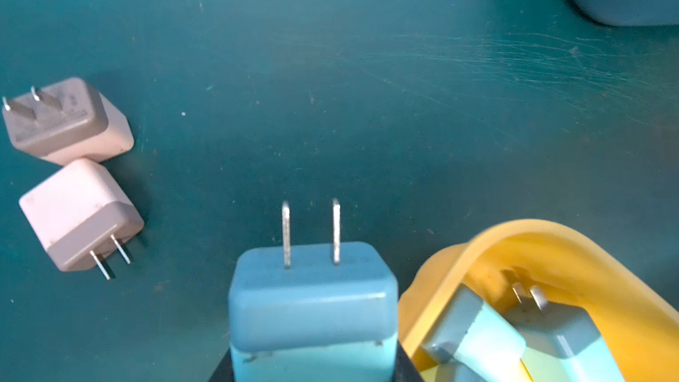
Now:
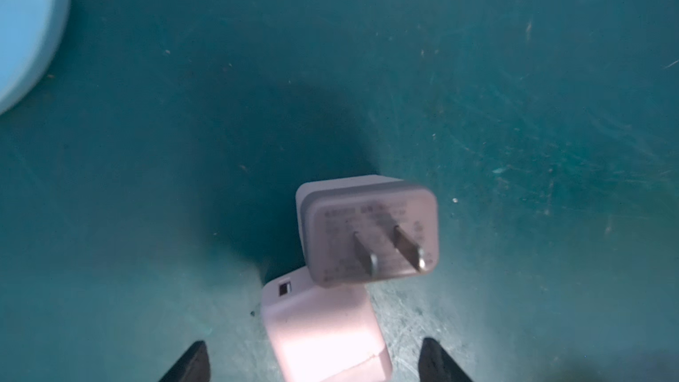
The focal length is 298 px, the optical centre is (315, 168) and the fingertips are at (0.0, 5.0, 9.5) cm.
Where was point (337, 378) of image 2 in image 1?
[80, 229]
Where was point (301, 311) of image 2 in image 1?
[42, 190]
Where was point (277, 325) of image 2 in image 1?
[27, 205]
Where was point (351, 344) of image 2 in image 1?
[79, 199]
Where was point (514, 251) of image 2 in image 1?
[243, 135]
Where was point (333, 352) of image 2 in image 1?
[71, 210]
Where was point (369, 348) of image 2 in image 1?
[99, 201]
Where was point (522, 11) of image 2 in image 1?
out of view
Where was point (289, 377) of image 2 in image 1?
[40, 238]
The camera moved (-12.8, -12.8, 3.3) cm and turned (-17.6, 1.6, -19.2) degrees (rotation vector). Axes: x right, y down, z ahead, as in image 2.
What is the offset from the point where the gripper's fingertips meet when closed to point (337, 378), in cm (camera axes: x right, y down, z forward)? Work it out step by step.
In image 1: (80, 229)
Lens distortion: small
With the camera's turn undone = (80, 229) rotated by (17.6, -1.6, 19.2) degrees = (68, 52)
Disparity in y = 52 - 378 = -326 px
Pixels from centre = 52 - 168 = -116 px
Depth = (focal length · move down - pixels from centre · move ahead) / disparity = (298 · (-12.8) - (-116) · 3.3) / (-326) = (-3814.4 - (-382.8)) / (-326) = -3431.6 / (-326) = 10.5 cm
Right of the camera ≈ 0.8 cm
Down from the camera ≈ 6.9 cm
Offset = (right, down, depth) - fingertips = (0.8, 6.9, 10.5) - (0.0, 5.0, 9.5) = (0.8, 1.9, 1.0) cm
Between the fingers? no
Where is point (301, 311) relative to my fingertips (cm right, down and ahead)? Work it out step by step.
In image 1: (42, 190)
Lens distortion: small
With the camera's turn undone = (42, 190) rotated by (17.6, -1.6, 19.2) degrees = (30, -6)
Disparity in y = -6 - 311 = -317 px
Pixels from centre = -6 - 168 = -174 px
Depth = (focal length · move down - pixels from centre · move ahead) / disparity = (298 · (-12.8) - (-174) · 3.3) / (-317) = (-3814.4 - (-574.2)) / (-317) = -3240.2 / (-317) = 10.2 cm
Right of the camera ≈ -0.4 cm
Down from the camera ≈ 4.6 cm
Offset = (right, down, depth) - fingertips = (-0.4, 4.6, 10.2) - (0.0, 5.0, 9.5) = (-0.4, -0.4, 0.7) cm
Between the fingers? maybe
